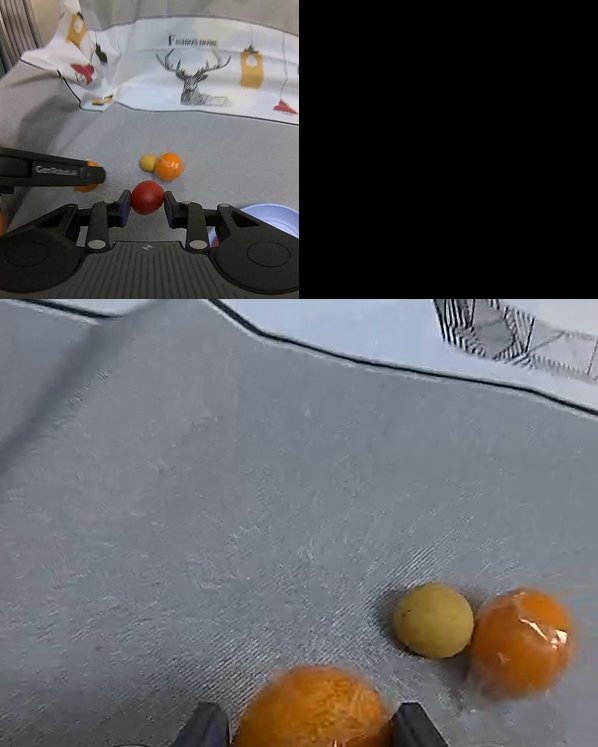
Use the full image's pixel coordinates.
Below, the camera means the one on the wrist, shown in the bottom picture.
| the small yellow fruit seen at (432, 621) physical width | 29 millimeters |
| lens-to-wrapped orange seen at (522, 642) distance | 241 millimeters |
